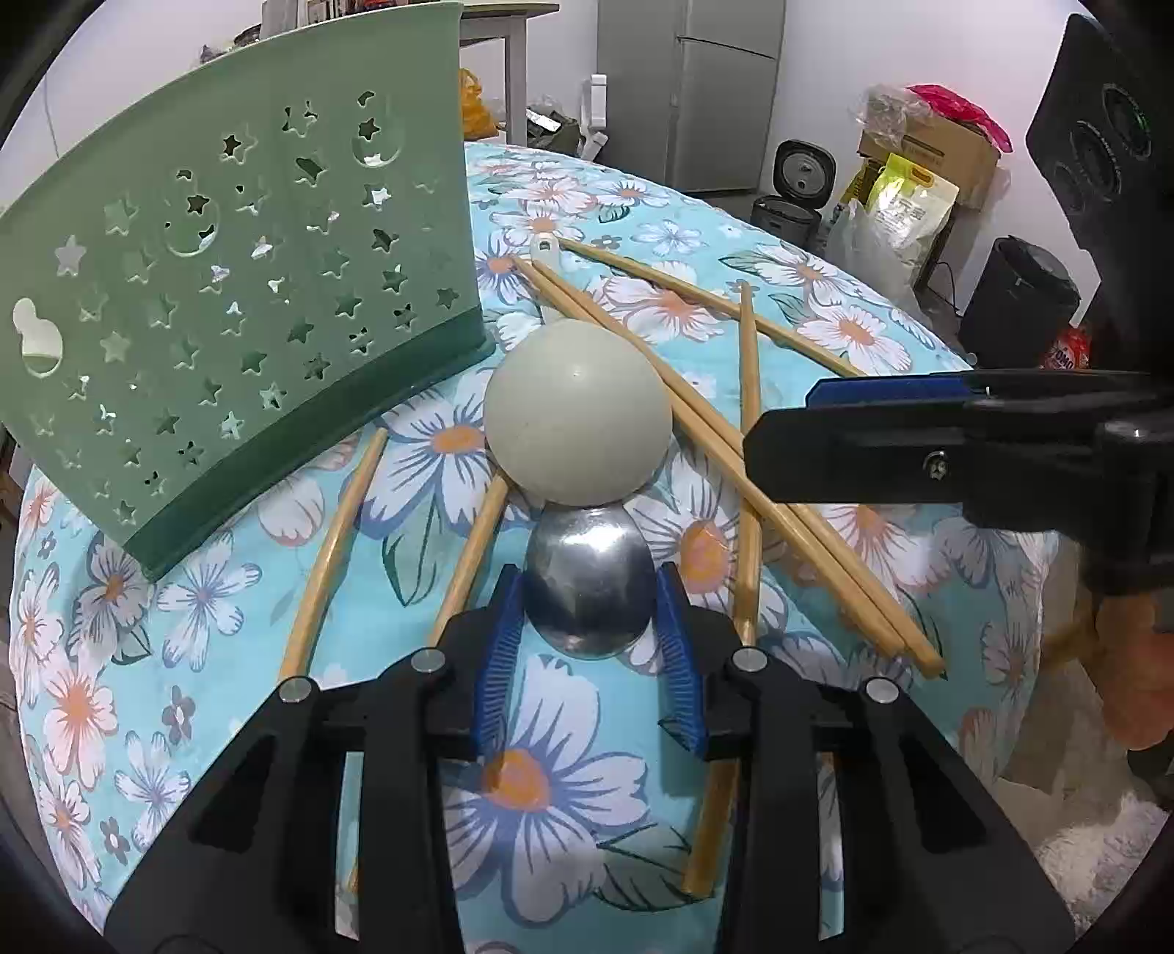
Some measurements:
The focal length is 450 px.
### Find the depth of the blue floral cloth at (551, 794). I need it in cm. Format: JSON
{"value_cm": 8.3}

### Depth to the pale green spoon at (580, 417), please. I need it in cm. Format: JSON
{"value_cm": 11.9}

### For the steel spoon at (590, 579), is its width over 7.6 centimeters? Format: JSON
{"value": false}

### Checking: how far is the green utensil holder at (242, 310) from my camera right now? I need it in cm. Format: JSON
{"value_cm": 9.8}

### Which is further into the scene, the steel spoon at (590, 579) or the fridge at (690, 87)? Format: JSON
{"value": "fridge"}

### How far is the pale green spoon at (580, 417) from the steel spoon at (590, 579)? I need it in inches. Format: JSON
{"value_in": 1.7}

